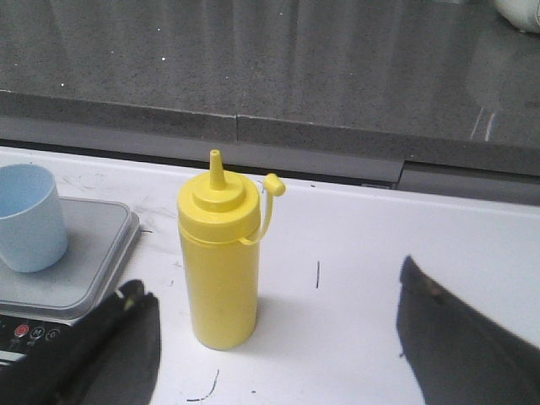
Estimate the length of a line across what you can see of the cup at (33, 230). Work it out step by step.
Real size: about 10.0 cm
Edge pixels: (33, 164), (33, 271)
Apparent size = 271 - 164 = 107 px
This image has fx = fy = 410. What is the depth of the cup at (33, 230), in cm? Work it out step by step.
Depth = focal length * real size / apparent size = 410 * 10.0 / 107 = 38.3 cm
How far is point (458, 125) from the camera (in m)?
0.535
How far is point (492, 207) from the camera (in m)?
0.557
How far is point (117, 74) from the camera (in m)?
0.606
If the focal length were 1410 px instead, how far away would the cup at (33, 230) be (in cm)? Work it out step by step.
Depth = focal length * real size / apparent size = 1410 * 10.0 / 107 = 131.8 cm
